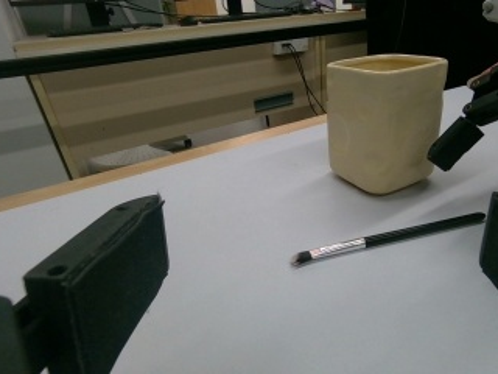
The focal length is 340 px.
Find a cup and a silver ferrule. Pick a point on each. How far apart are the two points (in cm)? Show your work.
Cup: pixel (385, 88), depth ≈ 25.4 cm
Silver ferrule: pixel (340, 248), depth ≈ 24.2 cm
Difference across the image ≈ 12.4 cm
Depth difference = 25.4 − 24.2 = 1.2 cm
Total distance = √(difference across the image² + depth difference²) = √(12.4² + 1.2²) = 12.5 cm
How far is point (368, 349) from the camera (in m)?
0.172
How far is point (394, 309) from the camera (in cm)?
19.3
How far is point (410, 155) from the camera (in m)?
0.290
